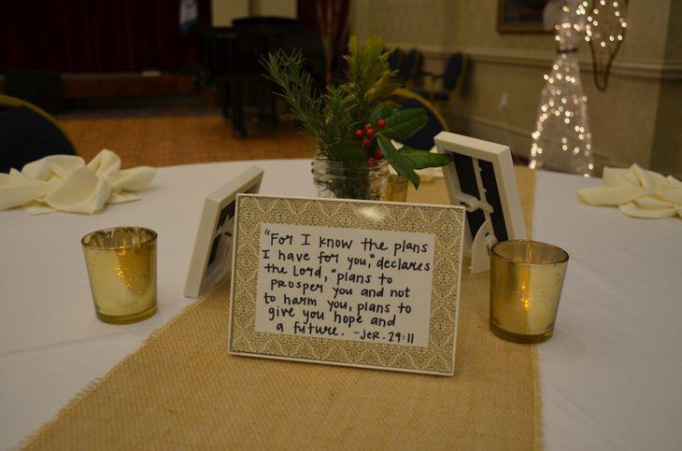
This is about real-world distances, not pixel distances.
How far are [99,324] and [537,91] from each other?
191 inches

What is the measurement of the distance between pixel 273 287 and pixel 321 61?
224 inches

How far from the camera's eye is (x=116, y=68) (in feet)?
30.7

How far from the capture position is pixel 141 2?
9102 millimetres

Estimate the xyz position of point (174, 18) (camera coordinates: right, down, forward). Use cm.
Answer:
(-248, -308, 927)

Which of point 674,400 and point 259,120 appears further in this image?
point 259,120

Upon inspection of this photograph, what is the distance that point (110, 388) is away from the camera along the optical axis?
0.63 meters

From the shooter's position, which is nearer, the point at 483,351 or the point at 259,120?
the point at 483,351

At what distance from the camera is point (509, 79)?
215 inches

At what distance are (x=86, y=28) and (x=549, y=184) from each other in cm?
906

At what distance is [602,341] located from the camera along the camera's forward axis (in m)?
0.75

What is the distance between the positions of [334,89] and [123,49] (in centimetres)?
941

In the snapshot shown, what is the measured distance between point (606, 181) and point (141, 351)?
3.42 ft

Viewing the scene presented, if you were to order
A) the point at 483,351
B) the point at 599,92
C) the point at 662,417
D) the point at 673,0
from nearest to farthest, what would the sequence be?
the point at 662,417 < the point at 483,351 < the point at 673,0 < the point at 599,92

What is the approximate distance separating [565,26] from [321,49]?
2735 millimetres

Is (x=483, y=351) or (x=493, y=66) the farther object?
(x=493, y=66)

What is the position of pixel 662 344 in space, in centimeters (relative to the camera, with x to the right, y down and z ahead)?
(38, 14, 74)

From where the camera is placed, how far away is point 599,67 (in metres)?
4.26

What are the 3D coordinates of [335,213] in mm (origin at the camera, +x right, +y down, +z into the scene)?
(-6, -13, 686)

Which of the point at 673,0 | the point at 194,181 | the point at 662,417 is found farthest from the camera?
the point at 673,0

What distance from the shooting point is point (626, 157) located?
13.4 ft

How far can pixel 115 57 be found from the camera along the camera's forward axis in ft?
30.4

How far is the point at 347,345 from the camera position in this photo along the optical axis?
0.68 m
